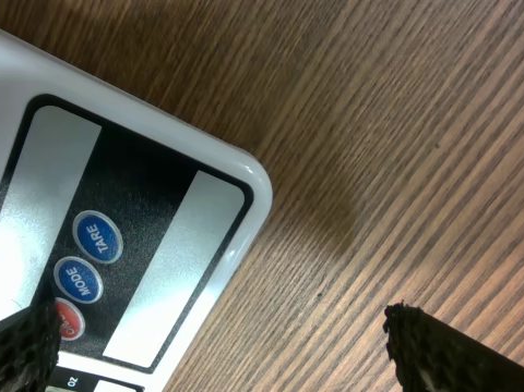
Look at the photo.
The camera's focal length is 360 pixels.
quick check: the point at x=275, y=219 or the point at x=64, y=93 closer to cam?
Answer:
The point at x=64, y=93
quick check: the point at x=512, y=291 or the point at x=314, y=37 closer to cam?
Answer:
The point at x=314, y=37
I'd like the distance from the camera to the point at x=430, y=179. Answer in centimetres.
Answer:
About 11.3 centimetres
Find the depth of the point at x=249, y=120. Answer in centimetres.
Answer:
About 10.0 centimetres
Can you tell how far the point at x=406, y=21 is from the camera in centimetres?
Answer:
About 9.7 centimetres
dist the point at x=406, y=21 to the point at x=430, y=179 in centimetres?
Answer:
About 4.6 centimetres
